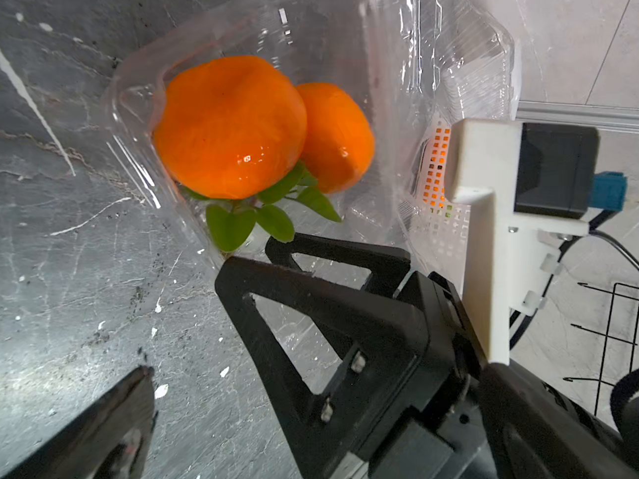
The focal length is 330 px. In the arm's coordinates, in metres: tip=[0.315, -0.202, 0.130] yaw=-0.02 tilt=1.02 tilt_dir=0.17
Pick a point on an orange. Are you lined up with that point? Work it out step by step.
Orange: at (230, 132)
Spot straight below the gripper: (107, 275)
Error right in the picture ≈ 0.026 m
Error up in the picture ≈ 0.062 m
Picture right, in the arm's axes = (cos(yaw), sin(yaw)) = (cos(-0.02), sin(-0.02)) = (1.000, -0.020)
Picture up, in the arm's axes = (-sin(yaw), cos(yaw)) = (0.020, 1.000)
Move = error right × picture right + error up × picture up = 0.026 × (1.000, -0.020) + 0.062 × (0.020, 1.000) = (0.027, 0.061) m
Target = tip + move = (0.315, -0.202) + (0.027, 0.061) = (0.342, -0.141) m
Length of the move = √(0.027² + 0.061²) = 0.067 m
Lined up (within 0.02 m)? 0.067 ≥ 0.02, so no
